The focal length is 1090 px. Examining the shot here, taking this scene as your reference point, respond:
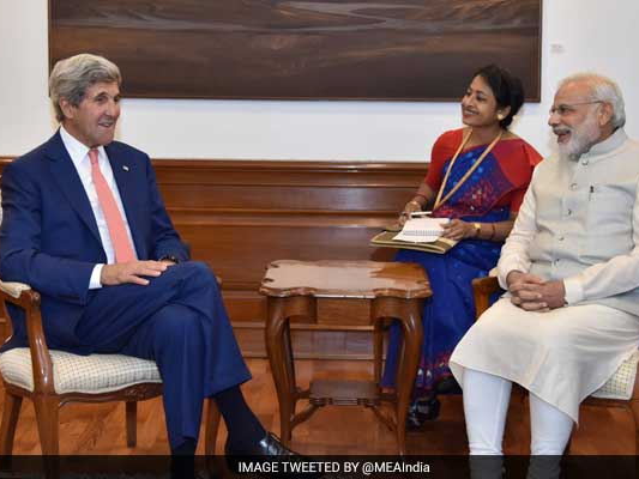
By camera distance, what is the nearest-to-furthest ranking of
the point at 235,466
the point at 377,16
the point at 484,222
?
the point at 235,466
the point at 484,222
the point at 377,16

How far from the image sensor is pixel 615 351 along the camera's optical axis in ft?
11.1

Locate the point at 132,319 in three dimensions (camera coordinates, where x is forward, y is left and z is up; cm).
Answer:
(340, 58, -25)

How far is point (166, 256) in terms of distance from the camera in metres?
3.75

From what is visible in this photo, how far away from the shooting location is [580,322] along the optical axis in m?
3.36

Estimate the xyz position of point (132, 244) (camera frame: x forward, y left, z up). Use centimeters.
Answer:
(369, 63, -2)

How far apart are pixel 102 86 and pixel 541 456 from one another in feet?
6.07

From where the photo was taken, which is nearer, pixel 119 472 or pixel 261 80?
pixel 119 472

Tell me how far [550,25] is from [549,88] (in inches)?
11.3

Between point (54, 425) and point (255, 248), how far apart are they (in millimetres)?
2109

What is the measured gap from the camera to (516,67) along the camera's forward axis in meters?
5.05

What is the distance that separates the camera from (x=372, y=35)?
16.6 feet

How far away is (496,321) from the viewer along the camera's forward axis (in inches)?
137

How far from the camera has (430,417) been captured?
4365 millimetres

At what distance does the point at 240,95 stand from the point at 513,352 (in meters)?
2.25

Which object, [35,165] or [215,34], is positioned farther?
[215,34]

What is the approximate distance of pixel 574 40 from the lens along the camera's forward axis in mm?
5082

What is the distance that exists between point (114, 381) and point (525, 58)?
2630mm

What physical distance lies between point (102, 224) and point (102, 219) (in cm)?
2

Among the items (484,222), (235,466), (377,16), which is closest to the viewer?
(235,466)

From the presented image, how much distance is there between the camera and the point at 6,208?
11.7 feet

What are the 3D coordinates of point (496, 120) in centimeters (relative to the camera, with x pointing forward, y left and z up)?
(431, -70, 47)
